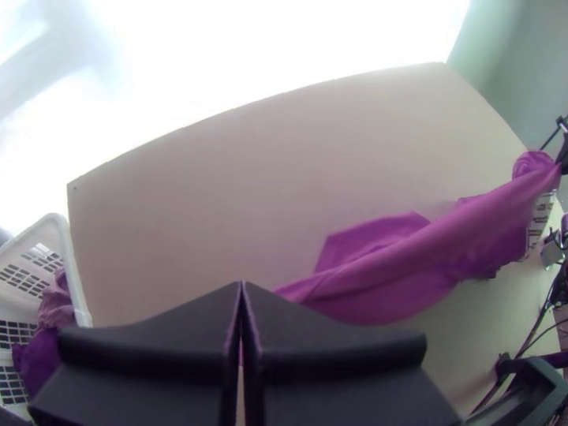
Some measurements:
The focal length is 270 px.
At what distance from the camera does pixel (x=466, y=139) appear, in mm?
Maybe 560 millimeters.

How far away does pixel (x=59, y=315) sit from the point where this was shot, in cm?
Roughly 40.1 centimeters from the viewpoint.

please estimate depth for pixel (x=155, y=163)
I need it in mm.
About 463 millimeters.

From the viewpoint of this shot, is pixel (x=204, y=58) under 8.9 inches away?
no

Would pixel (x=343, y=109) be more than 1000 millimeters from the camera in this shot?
no

